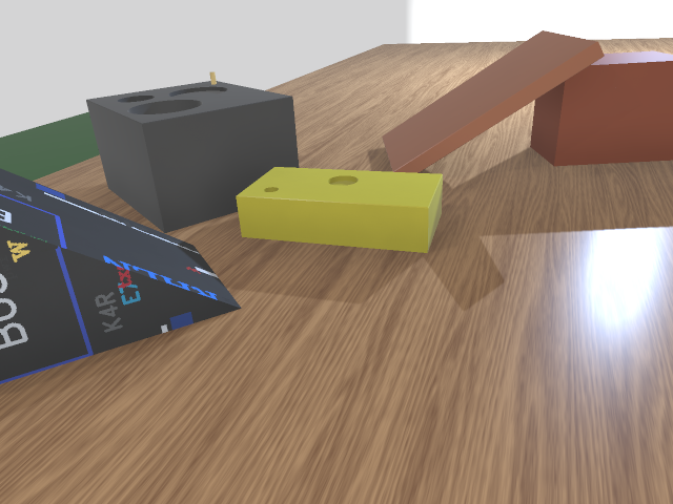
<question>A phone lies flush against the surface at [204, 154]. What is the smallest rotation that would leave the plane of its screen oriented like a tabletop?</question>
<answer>90°</answer>
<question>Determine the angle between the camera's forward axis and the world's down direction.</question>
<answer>64°</answer>
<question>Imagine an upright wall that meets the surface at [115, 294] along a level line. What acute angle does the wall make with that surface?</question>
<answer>0°</answer>
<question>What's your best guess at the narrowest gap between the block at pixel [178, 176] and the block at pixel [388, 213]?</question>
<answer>0.7 centimeters</answer>
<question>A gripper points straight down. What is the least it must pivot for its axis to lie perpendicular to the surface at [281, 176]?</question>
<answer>0°</answer>
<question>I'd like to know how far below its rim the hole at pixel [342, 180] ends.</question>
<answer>0.4 centimeters</answer>
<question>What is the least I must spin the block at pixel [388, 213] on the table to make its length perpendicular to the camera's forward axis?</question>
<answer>17°</answer>
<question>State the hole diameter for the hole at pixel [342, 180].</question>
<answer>2.0 centimeters</answer>
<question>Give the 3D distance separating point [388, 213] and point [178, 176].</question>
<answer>14.2 centimeters</answer>
